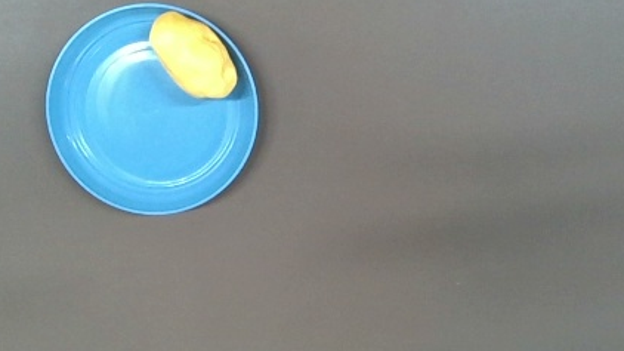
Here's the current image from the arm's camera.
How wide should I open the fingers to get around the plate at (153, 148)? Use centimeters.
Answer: around 19.9 centimeters
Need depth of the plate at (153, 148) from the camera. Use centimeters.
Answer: around 55.6 centimeters
